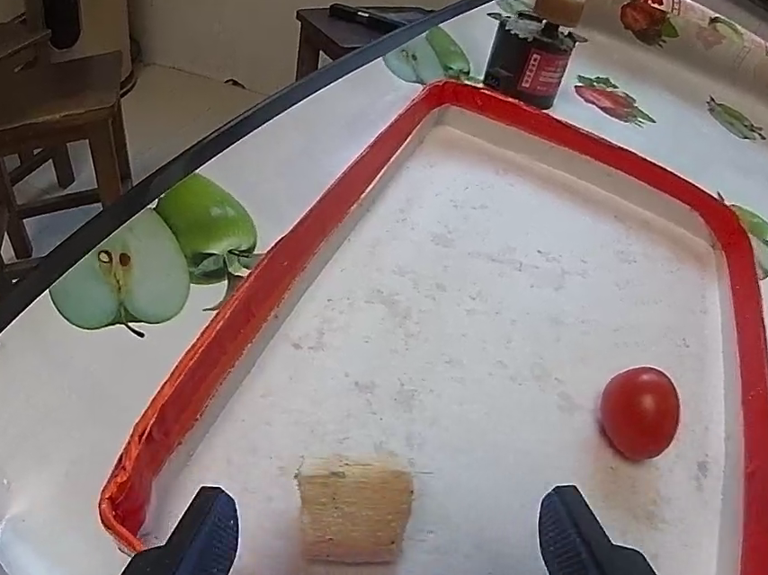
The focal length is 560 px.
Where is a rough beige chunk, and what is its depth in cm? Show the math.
Pixel: (352, 501)
Endpoints: (301, 510), (410, 510)
Apparent size = 410 - 301 = 109 px
Actual size ~ 2.9 cm
Depth = focal length * actual size / apparent size = 560 * 2.9 / 109 = 14.9 cm
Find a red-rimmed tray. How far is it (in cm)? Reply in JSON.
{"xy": [432, 340], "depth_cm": 21.6}
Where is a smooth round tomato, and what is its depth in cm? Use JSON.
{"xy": [641, 400], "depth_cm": 19.1}
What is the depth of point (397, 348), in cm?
21.1
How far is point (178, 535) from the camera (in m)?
0.094
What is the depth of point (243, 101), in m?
1.702
